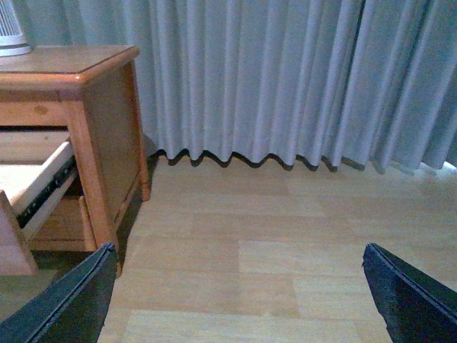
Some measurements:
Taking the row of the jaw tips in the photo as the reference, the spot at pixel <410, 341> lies below it.
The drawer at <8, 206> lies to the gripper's left.
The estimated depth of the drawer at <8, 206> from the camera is 378mm.
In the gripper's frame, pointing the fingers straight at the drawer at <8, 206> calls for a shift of 266mm left and 141mm down.
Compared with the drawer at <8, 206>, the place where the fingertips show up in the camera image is lower.
